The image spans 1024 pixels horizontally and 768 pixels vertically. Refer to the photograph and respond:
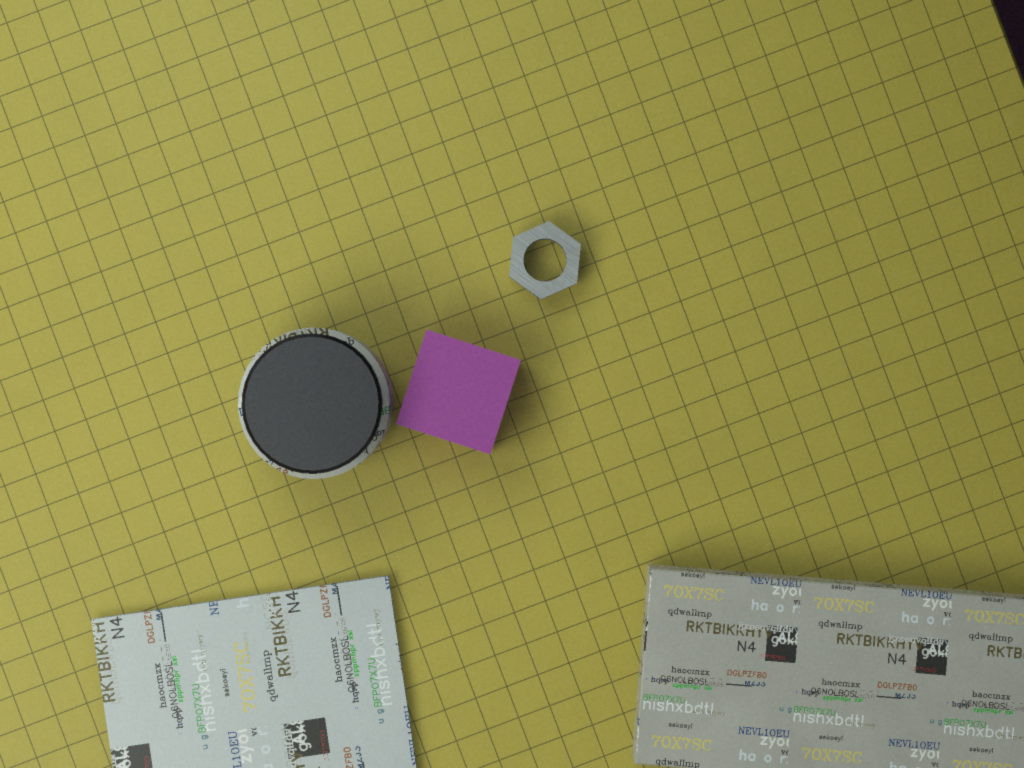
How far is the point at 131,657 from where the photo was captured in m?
2.017

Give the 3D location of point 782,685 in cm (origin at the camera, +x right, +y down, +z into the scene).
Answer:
(15.1, 16.8, 198.0)

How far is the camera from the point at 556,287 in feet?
6.580

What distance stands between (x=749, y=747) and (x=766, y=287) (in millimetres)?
262

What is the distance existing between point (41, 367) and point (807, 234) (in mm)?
443

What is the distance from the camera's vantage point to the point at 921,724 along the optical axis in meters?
1.980

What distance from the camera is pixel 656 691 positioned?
198.0cm

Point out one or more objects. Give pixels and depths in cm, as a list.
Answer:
- block [458, 391]: 197.1 cm
- nut [556, 237]: 200.5 cm

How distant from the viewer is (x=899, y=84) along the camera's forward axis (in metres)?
2.025

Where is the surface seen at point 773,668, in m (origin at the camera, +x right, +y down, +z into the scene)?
(0.146, 0.158, 1.980)

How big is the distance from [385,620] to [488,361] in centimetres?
16.4

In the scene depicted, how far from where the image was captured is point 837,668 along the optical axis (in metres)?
1.980

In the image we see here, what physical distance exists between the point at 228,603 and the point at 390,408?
15.1 cm

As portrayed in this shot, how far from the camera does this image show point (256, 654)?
6.617ft

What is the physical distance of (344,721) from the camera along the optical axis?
2017 mm
